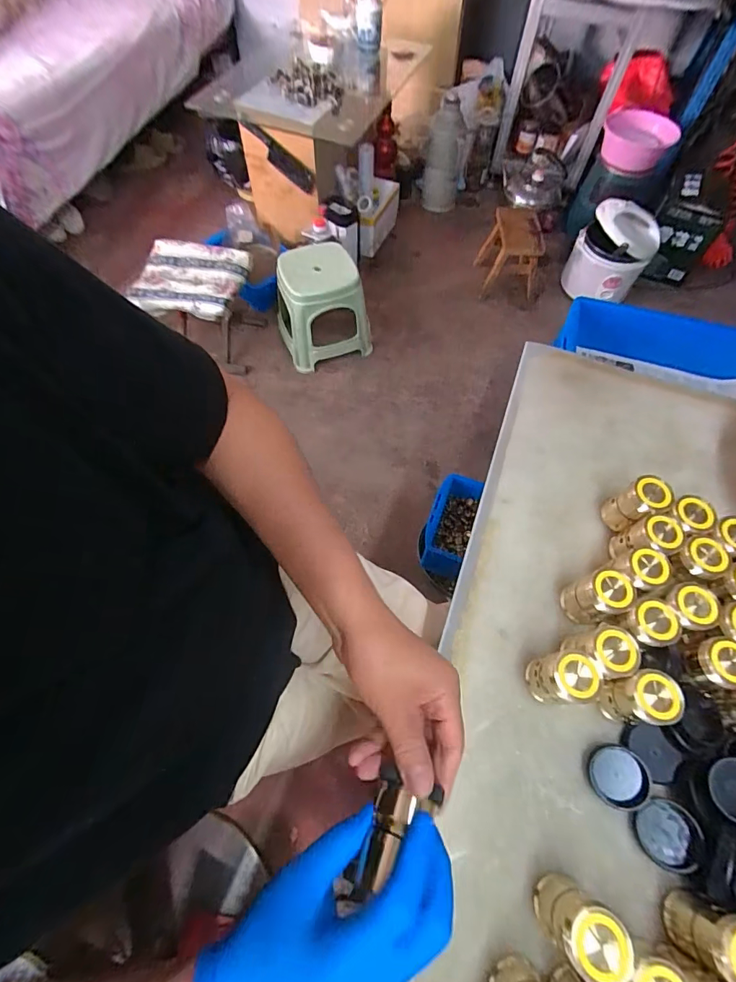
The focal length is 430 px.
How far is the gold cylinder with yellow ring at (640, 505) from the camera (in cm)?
42.9
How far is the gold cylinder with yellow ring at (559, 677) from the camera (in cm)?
35.5
